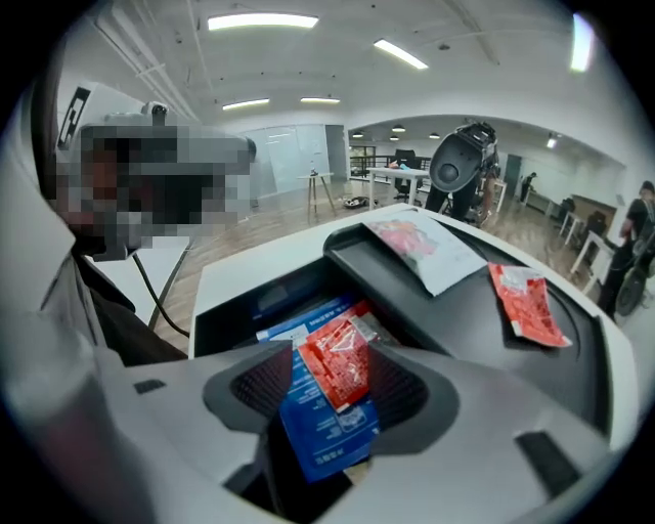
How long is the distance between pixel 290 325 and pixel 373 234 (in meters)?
0.12

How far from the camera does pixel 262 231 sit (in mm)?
2406

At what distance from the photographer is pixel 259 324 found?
13.9 cm

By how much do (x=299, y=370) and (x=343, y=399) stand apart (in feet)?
0.13

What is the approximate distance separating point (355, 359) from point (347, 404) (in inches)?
1.28

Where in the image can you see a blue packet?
(323, 440)

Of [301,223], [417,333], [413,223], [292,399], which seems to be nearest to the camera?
[417,333]

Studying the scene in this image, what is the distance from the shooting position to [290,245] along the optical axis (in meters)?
0.30

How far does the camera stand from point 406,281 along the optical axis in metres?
0.09

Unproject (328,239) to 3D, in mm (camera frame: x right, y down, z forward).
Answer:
(-1, -22, 133)

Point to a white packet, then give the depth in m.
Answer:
(425, 246), 0.103 m

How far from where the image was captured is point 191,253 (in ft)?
7.00

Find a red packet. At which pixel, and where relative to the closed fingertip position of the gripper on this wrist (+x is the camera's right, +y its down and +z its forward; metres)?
(339, 360), offset (0.014, 0.018, -0.002)

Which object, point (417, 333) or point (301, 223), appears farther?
point (301, 223)

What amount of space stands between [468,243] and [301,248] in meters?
0.25

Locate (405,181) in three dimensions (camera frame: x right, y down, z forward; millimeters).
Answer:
(1337, -1469, 2347)

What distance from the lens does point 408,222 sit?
0.434ft

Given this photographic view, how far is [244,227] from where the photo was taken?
2.69m

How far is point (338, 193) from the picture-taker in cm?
377.4

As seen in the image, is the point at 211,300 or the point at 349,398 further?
the point at 211,300
